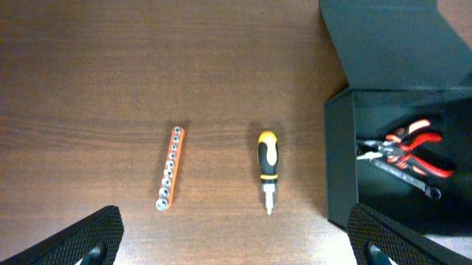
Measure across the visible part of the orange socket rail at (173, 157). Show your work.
Actual size ≈ 12.1 cm
Endpoints: (162, 210), (181, 126)
Size in the image = sqrt((181 - 162)^2 + (210 - 126)^2) = 86 px
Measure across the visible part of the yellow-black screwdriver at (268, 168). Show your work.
Actual size ≈ 12.3 cm
Endpoints: (268, 131), (268, 214)
Size in the image = 214 - 131 = 83 px
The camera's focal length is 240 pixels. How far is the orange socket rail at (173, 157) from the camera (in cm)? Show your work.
Depth = focal length * actual size / size in the image = 240 * 12.1 / 86 = 33.8 cm
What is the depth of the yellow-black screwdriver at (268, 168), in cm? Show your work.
Depth = focal length * actual size / size in the image = 240 * 12.3 / 83 = 35.6 cm
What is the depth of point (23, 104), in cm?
36.4
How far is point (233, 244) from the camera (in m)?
0.351
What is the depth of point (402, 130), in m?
0.364
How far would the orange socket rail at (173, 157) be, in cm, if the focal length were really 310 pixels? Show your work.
Depth = focal length * actual size / size in the image = 310 * 12.1 / 86 = 43.6 cm
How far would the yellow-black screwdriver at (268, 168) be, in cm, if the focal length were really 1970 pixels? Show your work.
Depth = focal length * actual size / size in the image = 1970 * 12.3 / 83 = 291.9 cm
